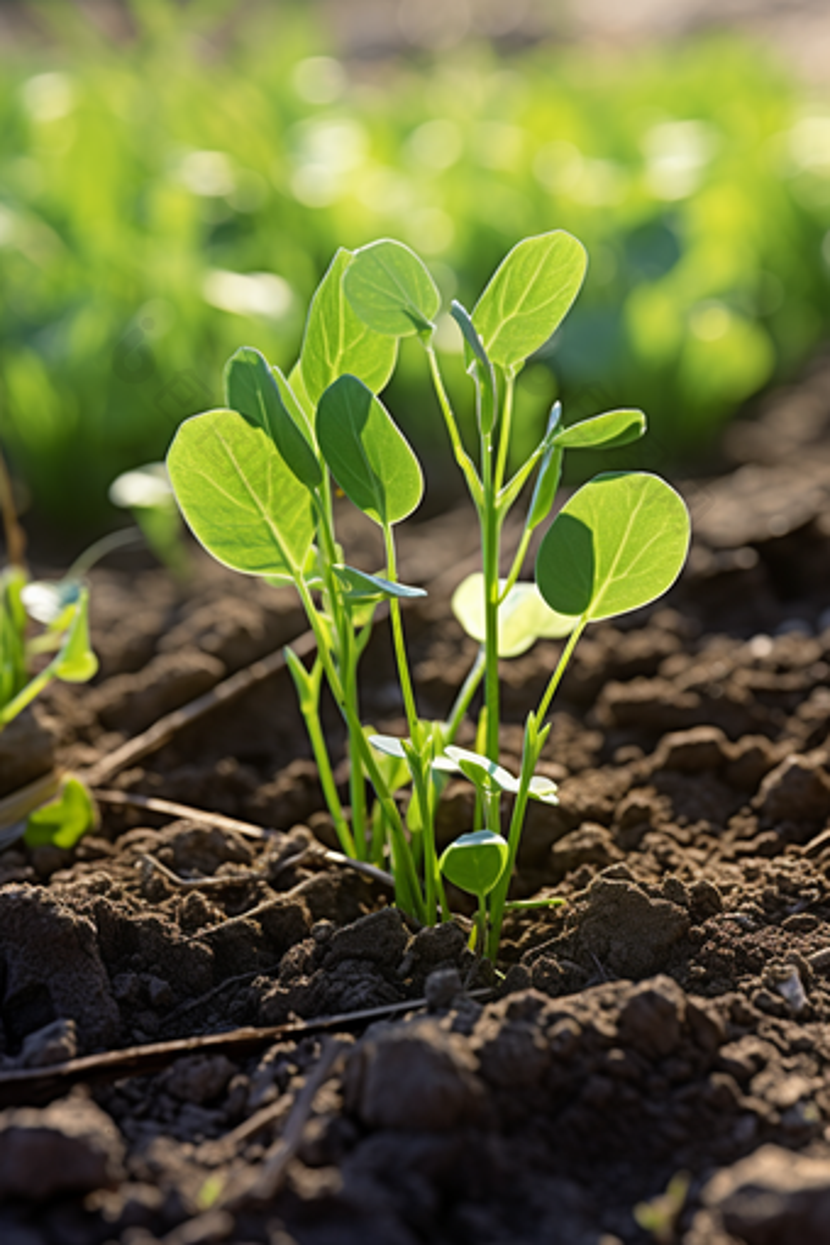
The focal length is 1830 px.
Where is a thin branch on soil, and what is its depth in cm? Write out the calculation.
Location: (274, 872)
Edge pixels: (140, 858), (391, 875)
Size in pixels = √((391 - 140)² + (875 - 858)²) = 252 px
True size ≈ 5.4 cm
Distance = focal length · true size / size in pixels = 1830 · 5.4 / 252 = 39.2 cm
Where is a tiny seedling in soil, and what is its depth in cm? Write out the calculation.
Location: (379, 472)
Edge pixels: (389, 242), (491, 955)
Size in pixels = √((491 - 389)² + (955 - 242)²) = 720 px
True size ≈ 13.5 cm
Distance = focal length · true size / size in pixels = 1830 · 13.5 / 720 = 34.3 cm
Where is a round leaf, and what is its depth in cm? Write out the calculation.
Location: (240, 494)
Edge pixels: (191, 421), (291, 572)
Size in pixels = √((291 - 191)² + (572 - 421)²) = 181 px
True size ≈ 3.5 cm
Distance = focal length · true size / size in pixels = 1830 · 3.5 / 181 = 35.4 cm
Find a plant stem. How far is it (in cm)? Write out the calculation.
Location: (345, 665)
Edge pixels: (325, 474), (364, 855)
Size in pixels = √((364 - 325)² + (855 - 474)²) = 383 px
True size ≈ 7.4 cm
Distance = focal length · true size / size in pixels = 1830 · 7.4 / 383 = 35.4 cm
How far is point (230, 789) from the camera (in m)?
0.448
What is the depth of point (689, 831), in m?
0.411
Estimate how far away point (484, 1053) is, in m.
0.316
